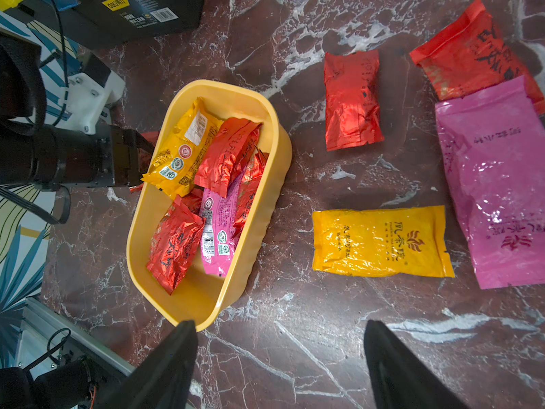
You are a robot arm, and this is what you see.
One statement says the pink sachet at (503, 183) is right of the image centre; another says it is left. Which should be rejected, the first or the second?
the second
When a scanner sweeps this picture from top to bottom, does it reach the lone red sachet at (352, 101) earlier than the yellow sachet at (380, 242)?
yes
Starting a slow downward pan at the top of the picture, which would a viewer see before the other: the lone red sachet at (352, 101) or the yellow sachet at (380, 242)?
the lone red sachet
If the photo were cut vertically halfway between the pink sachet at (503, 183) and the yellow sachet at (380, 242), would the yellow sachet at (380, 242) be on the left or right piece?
left
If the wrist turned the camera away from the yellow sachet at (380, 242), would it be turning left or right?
left
